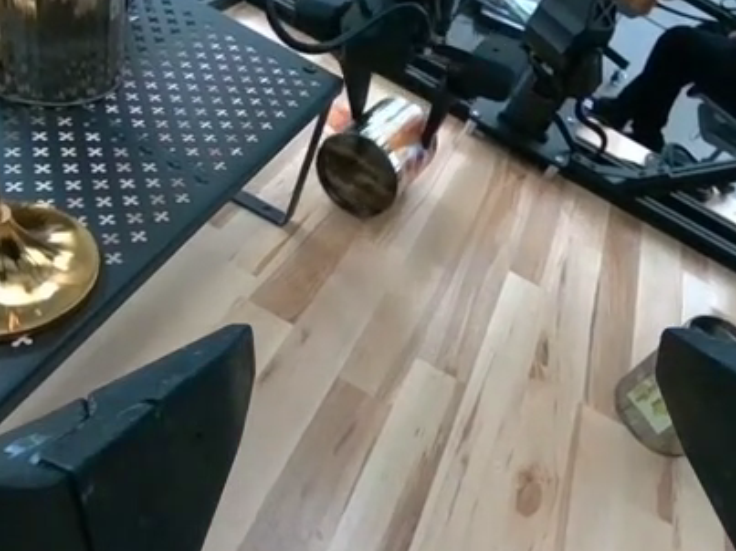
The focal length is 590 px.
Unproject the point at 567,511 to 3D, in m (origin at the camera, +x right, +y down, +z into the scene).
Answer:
(0.138, 0.163, 0.401)

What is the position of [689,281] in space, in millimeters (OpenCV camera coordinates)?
(366, 7, 648)

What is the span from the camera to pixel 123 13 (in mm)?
299

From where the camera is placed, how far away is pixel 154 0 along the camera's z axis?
0.385m

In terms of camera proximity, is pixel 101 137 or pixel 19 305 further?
pixel 101 137

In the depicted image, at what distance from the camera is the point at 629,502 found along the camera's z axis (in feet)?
1.383

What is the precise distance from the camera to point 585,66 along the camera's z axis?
0.592 m

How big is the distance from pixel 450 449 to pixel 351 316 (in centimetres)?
12.2

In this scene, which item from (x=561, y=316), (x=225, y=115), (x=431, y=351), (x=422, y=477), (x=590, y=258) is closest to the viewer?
(x=225, y=115)

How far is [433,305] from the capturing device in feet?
1.601

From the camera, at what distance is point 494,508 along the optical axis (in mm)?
386

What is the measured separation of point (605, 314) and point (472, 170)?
210mm

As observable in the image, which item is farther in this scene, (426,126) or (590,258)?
(590,258)

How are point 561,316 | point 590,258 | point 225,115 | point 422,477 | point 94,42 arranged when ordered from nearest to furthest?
point 94,42, point 225,115, point 422,477, point 561,316, point 590,258

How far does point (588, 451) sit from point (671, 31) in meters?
1.716

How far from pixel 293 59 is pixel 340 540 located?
11.91 inches

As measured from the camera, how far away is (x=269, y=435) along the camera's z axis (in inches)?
14.65

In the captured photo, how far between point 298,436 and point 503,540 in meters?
0.146

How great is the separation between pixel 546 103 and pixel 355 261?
1.078 ft

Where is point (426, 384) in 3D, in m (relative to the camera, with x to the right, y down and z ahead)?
(0.044, 0.080, 0.434)

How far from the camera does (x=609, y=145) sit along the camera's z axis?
776mm

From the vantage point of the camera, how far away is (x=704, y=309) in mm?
620
